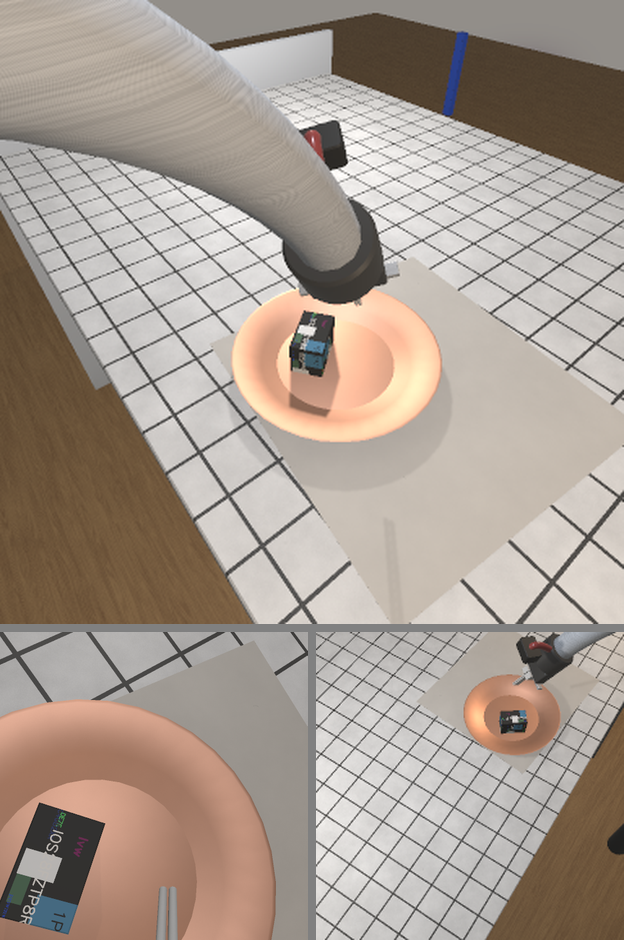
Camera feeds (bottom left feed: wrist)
From the lens, the spot at column 242, row 836 is about 26.0 centimeters away.
Between the spot at column 219, row 824 and the spot at column 38, row 847, the more distant from the lens is the spot at column 219, row 824.
The distance between the lens and the box at column 50, row 869 is 19.6 centimeters.
The distance between the camera and the plate at column 145, row 814 comes out to 26.1 centimeters.
